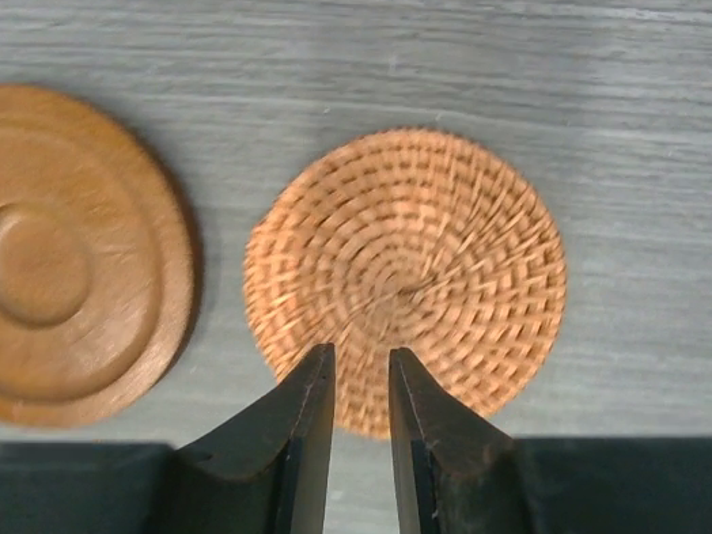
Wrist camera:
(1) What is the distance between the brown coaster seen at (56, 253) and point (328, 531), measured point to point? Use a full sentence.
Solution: As the crow flies, the brown coaster seen at (56, 253) to point (328, 531) is 0.130 meters.
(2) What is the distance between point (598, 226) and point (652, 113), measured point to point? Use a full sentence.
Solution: As the crow flies, point (598, 226) to point (652, 113) is 0.036 meters.
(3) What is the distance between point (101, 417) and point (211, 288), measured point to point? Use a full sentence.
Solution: As the crow flies, point (101, 417) to point (211, 288) is 0.056 meters.
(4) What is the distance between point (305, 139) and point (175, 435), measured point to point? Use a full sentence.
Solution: As the crow flies, point (305, 139) to point (175, 435) is 0.110 meters.
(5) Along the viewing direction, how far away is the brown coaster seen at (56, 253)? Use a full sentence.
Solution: The distance from the camera to the brown coaster seen at (56, 253) is 0.169 meters.
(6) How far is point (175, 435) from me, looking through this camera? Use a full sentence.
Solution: Point (175, 435) sits 0.184 meters from the camera.
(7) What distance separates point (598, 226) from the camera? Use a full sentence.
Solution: From the viewpoint of this photo, point (598, 226) is 0.162 meters away.
